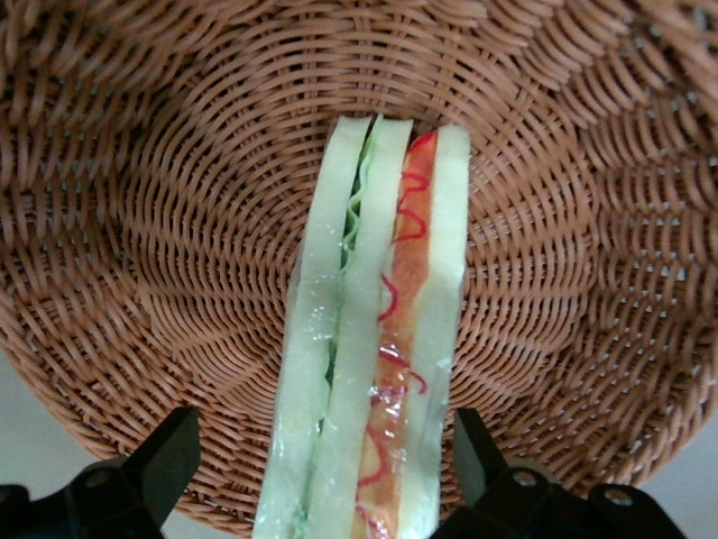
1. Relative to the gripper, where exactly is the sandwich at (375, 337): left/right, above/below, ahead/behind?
Right by 1.6 cm, up by 3.9 cm and back by 2.8 cm
